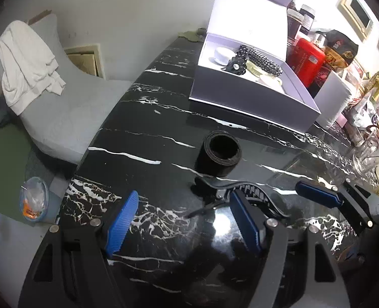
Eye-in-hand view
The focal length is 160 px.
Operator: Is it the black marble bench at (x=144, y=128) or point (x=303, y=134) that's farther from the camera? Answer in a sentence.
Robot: Between the black marble bench at (x=144, y=128) and point (x=303, y=134), the greater distance from the camera belongs to point (x=303, y=134).
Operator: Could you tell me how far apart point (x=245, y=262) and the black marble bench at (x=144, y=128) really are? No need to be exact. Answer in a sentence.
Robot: The distance separating point (x=245, y=262) and the black marble bench at (x=144, y=128) is roughly 7 in.
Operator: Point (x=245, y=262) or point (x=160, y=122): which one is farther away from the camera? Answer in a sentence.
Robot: Ranking point (x=245, y=262) and point (x=160, y=122) by depth, the farther comes out as point (x=160, y=122).
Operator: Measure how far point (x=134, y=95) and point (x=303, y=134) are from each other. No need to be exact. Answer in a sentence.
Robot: distance from point (x=134, y=95) to point (x=303, y=134) is roughly 12 in
